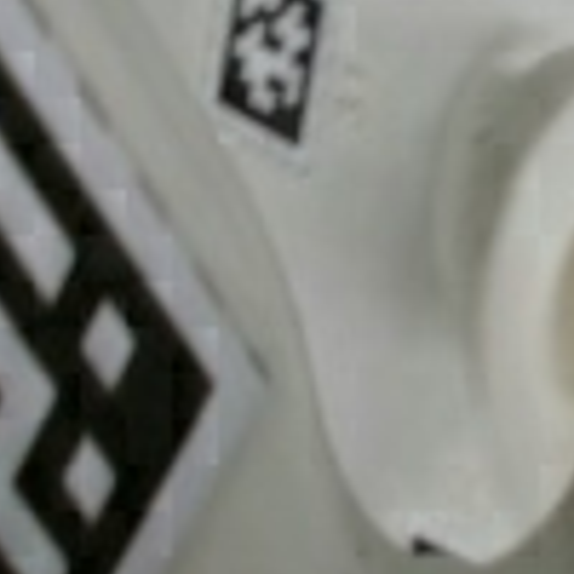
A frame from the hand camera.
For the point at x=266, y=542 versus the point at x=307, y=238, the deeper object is the point at x=307, y=238.
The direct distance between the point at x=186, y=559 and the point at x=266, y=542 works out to 6 millimeters.
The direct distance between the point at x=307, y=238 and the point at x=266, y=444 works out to 157 millimeters.
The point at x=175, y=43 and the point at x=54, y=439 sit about 158 millimeters from each other.
